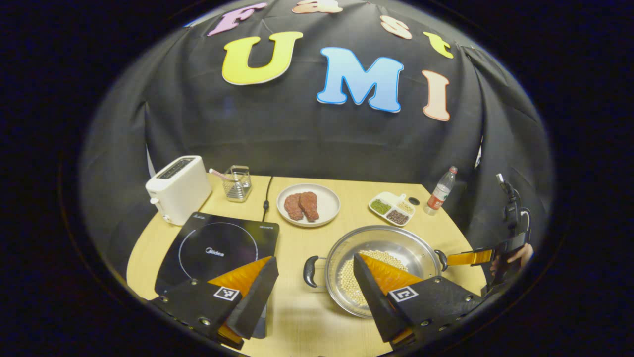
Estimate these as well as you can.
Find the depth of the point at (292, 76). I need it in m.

The point at (292, 76) sits about 0.492 meters away.

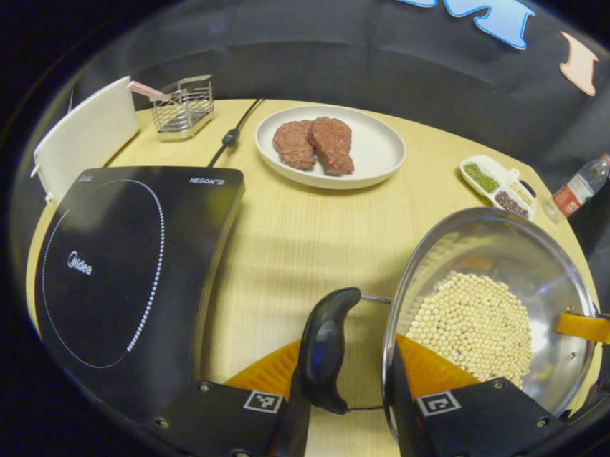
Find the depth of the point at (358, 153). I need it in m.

The point at (358, 153) sits about 0.314 meters away.

